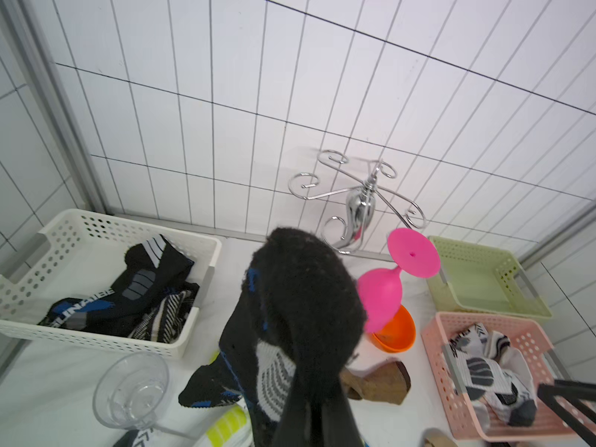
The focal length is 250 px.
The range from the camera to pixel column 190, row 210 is 648 mm.
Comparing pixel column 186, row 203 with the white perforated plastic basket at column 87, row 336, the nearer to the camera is the white perforated plastic basket at column 87, row 336.
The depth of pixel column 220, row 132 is 511 mm.
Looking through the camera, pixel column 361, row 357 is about 511 mm away.
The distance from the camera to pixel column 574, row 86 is 436 mm.
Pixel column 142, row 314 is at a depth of 461 mm.
